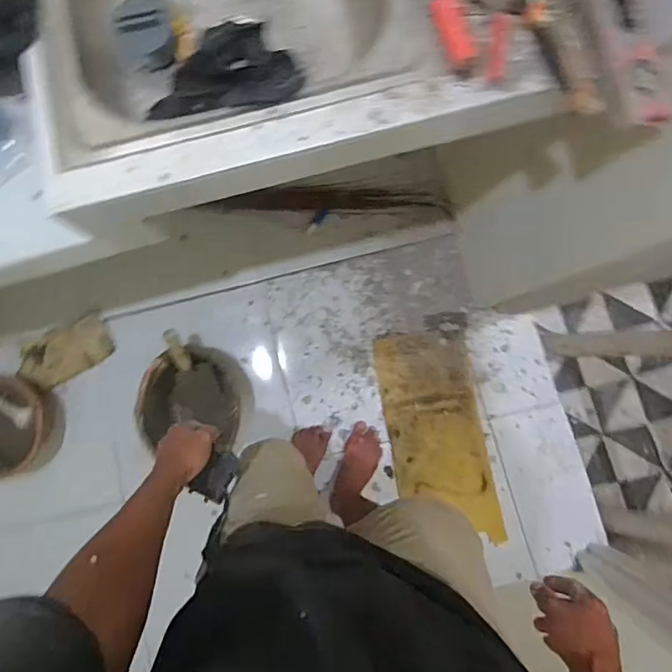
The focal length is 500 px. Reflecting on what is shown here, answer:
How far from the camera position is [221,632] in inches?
15.10

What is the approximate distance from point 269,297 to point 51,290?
59.7 cm

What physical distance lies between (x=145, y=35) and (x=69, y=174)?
27.7 cm

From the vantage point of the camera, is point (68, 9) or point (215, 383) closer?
point (68, 9)

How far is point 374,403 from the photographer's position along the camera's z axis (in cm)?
143.0

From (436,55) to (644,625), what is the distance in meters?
1.14

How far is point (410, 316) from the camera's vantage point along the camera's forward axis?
4.726 ft

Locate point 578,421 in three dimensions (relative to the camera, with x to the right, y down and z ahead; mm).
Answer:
(642, 215, 1523)

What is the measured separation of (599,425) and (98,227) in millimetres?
1411

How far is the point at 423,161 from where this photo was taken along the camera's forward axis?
1366 mm

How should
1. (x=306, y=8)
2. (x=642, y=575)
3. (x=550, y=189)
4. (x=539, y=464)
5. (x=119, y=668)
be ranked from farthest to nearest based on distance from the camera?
1. (x=539, y=464)
2. (x=642, y=575)
3. (x=550, y=189)
4. (x=306, y=8)
5. (x=119, y=668)

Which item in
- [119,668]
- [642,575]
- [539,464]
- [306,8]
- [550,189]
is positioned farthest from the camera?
[539,464]

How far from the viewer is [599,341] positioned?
1555 millimetres

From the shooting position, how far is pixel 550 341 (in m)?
1.52

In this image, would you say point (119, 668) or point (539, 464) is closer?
point (119, 668)

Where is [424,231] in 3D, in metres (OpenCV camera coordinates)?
(0.236, -0.301, 1.421)

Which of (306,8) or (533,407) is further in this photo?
(533,407)

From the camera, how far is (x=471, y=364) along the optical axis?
4.746 feet

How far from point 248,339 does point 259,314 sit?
0.08m

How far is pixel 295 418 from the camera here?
1.40 metres

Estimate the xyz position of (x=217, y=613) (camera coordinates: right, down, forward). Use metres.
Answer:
(-0.097, 0.214, 0.417)

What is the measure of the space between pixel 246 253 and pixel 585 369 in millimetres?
1006

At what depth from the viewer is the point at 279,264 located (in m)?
1.44
